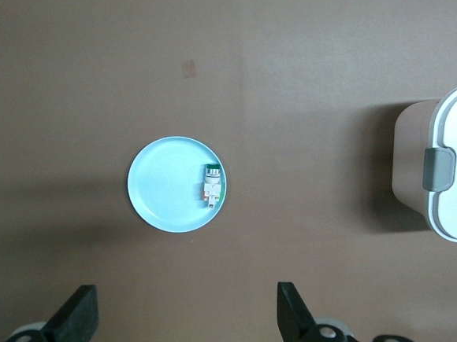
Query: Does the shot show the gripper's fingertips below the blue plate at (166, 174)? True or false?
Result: True
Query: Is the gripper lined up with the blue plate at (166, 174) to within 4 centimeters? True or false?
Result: False
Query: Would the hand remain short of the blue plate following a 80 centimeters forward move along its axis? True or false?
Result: False
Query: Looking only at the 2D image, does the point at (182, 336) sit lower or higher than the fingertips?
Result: Lower
